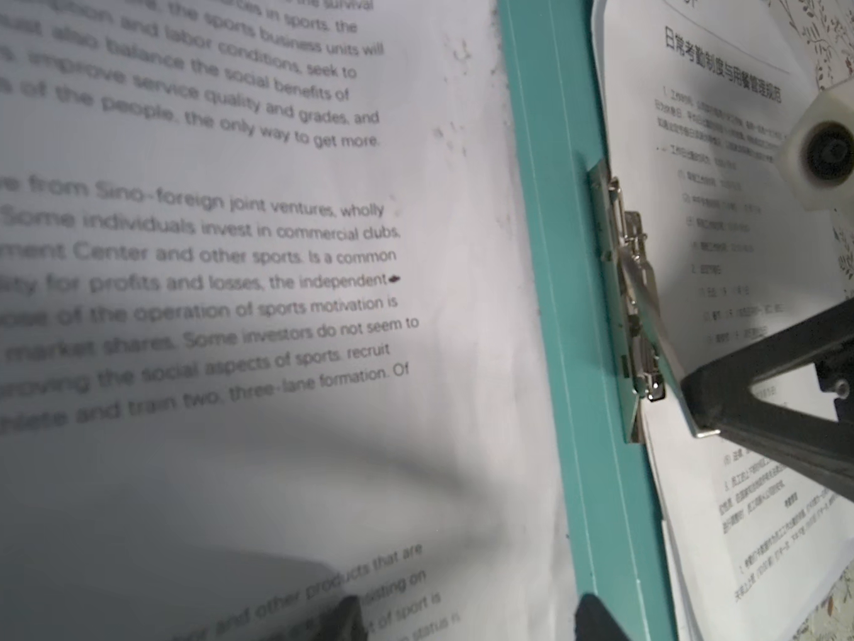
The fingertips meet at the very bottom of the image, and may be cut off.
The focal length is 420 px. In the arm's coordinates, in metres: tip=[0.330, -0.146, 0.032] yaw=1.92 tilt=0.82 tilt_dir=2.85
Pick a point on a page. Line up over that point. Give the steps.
Page: pixel (209, 405)
Where the gripper would land: (426, 600)
Gap right in the image ≈ -0.052 m
Gap up in the image ≈ 0.044 m
Image right, in the arm's axes = (cos(yaw), sin(yaw)) = (cos(1.92), sin(1.92)) = (-0.342, 0.940)
Image up, in the arm's axes = (-sin(yaw), cos(yaw)) = (-0.940, -0.342)
Move = gap right * image right + gap up * image up = -0.052 * (-0.342, 0.940) + 0.044 * (-0.940, -0.342) = (-0.024, -0.064) m
New position = tip + move = (0.330, -0.146) + (-0.024, -0.064) = (0.306, -0.210) m
Distance to move = sqrt((-0.024)^2 + (-0.064)^2) = 0.068 m
Lined up to begin with (within 0.02 m)? 0.068 >= 0.02, so no
